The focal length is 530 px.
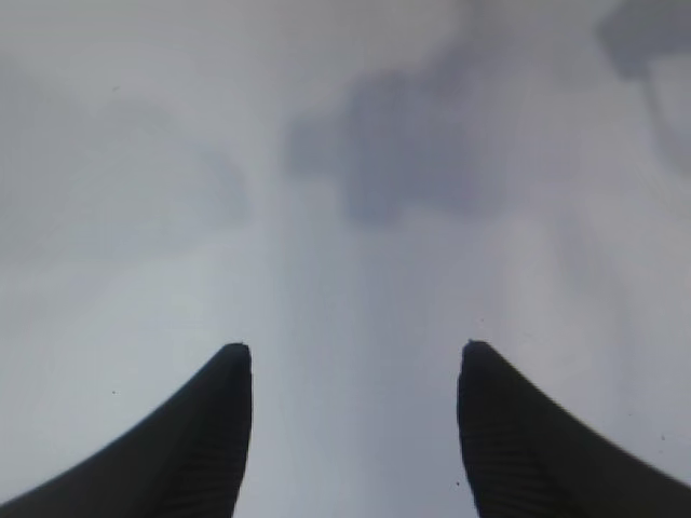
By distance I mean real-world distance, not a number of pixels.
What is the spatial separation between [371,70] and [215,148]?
0.237 feet

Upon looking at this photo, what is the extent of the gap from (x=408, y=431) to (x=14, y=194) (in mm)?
190

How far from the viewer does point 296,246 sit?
0.736ft

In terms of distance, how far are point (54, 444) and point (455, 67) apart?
0.749ft

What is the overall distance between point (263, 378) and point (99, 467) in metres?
0.157

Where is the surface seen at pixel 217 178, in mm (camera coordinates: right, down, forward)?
(-53, -26, 218)

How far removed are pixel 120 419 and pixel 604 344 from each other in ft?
0.705

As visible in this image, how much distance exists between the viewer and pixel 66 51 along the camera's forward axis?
0.679 ft

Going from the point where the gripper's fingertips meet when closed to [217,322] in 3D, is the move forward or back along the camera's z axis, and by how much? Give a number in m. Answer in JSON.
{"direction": "forward", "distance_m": 0.103}

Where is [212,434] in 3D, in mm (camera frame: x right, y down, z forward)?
(-23, 33, 90)

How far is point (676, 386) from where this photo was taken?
253mm

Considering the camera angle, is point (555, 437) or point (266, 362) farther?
point (266, 362)

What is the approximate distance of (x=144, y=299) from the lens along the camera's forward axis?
21.9cm

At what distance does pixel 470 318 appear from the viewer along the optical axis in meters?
0.237

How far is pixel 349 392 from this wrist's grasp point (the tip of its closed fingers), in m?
0.118

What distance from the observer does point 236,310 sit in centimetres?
22.4

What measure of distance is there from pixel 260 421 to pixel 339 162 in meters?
0.116

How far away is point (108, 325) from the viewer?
0.715ft

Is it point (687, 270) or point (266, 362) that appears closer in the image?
point (266, 362)

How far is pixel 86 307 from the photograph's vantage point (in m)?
0.216

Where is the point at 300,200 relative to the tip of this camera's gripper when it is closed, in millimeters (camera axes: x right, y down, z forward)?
(-21, -49, 102)

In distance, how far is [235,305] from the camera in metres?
0.223

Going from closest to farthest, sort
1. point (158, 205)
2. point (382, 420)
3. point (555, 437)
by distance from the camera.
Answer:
point (555, 437)
point (158, 205)
point (382, 420)

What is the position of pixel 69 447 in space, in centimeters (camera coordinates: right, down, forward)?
(-11.4, 8.5, 22.0)

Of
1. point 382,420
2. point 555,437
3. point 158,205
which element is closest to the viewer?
point 555,437

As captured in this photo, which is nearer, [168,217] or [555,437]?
[555,437]

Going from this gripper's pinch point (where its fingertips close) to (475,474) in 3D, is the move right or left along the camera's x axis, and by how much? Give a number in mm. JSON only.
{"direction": "right", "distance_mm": 24}
